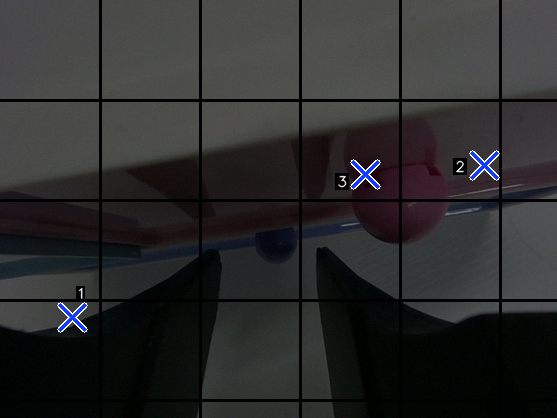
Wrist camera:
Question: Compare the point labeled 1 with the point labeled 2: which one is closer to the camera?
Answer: the point labeled 2

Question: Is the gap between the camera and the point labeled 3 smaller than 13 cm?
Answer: yes

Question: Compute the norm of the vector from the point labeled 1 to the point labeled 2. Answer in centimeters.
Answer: 22.3 cm

